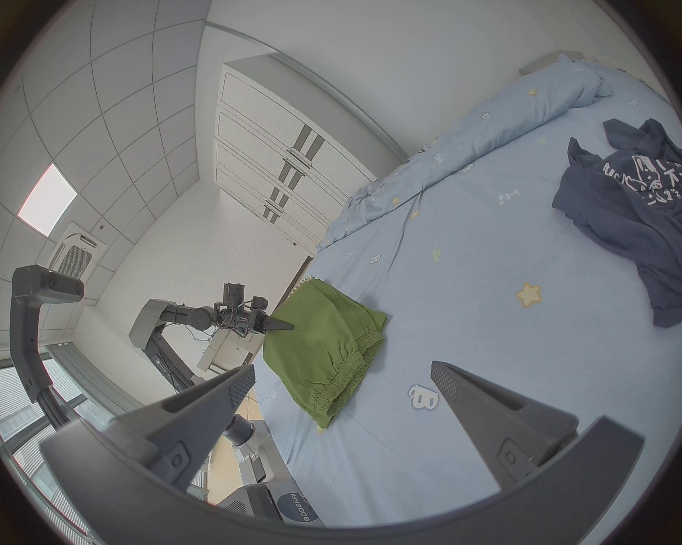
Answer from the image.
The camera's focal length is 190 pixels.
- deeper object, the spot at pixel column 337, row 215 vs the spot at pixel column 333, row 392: the spot at pixel column 337, row 215
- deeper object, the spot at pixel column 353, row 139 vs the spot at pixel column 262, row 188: the spot at pixel column 262, row 188
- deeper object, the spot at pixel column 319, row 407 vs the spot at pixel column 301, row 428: the spot at pixel column 301, row 428
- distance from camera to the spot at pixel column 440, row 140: 0.58 meters
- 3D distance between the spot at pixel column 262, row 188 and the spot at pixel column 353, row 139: 1.14 meters
